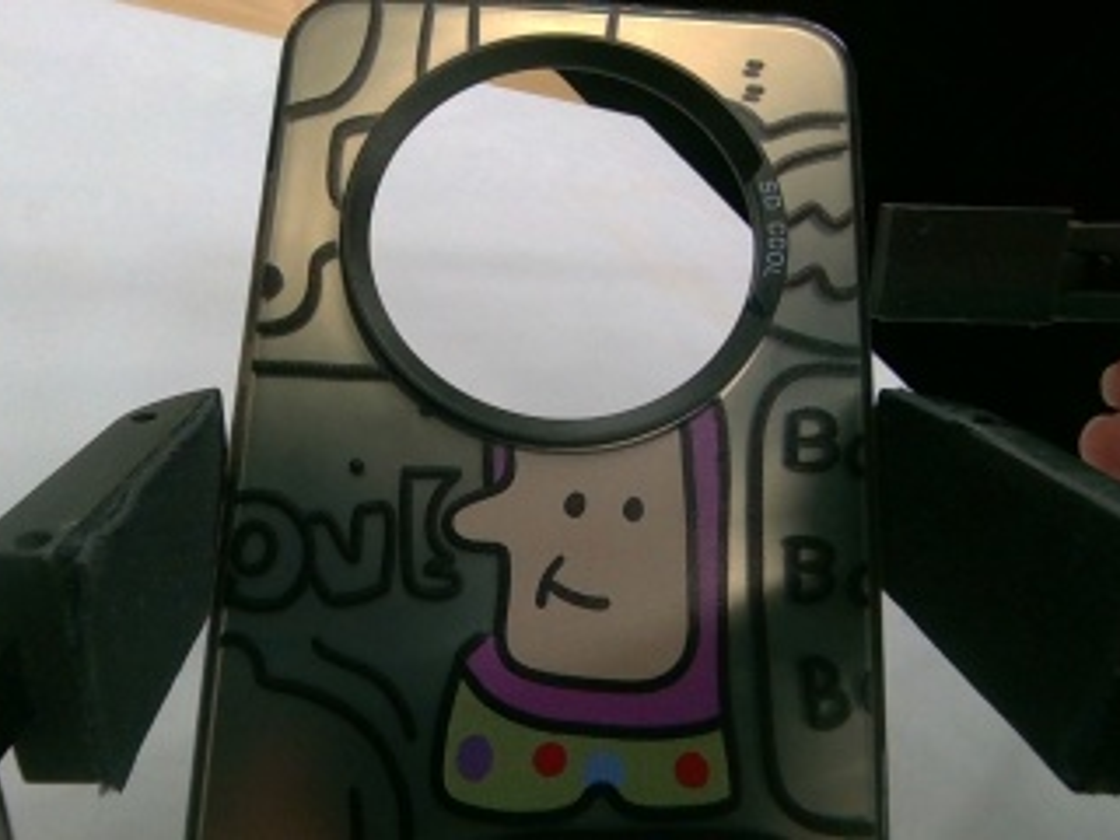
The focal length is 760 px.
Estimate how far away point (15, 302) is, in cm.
18.4
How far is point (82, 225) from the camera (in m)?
0.21
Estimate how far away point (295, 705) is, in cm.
8.3
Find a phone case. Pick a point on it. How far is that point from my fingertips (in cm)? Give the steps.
Where the fingertips would meet: pixel (530, 470), depth ≈ 11.4 cm
Phone case: pixel (544, 638), depth ≈ 8.3 cm
Forward = object depth - fingertip depth = 8.3 - 11.4 = -3.1 cm
Right of the fingertips ≈ -0.1 cm
Down from the fingertips ≈ 1.6 cm
Total distance = √(forward² + right² + down²) = √((-3.1)² + (-0.1)² + 1.6²) = 3.5 cm
